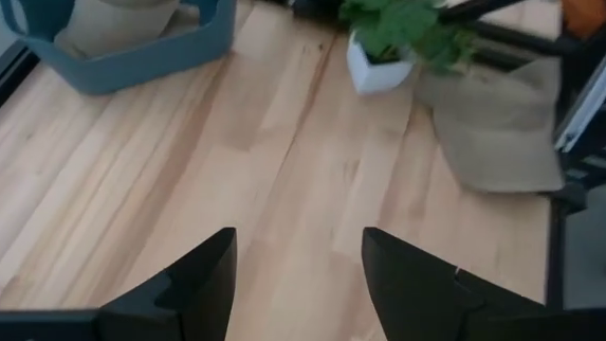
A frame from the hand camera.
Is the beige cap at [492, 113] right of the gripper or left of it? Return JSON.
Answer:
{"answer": "right"}
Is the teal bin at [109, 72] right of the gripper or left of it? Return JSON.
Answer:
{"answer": "left"}
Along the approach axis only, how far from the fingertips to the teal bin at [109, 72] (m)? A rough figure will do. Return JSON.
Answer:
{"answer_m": 0.37}
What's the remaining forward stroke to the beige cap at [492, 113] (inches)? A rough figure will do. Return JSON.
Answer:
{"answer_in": 13}
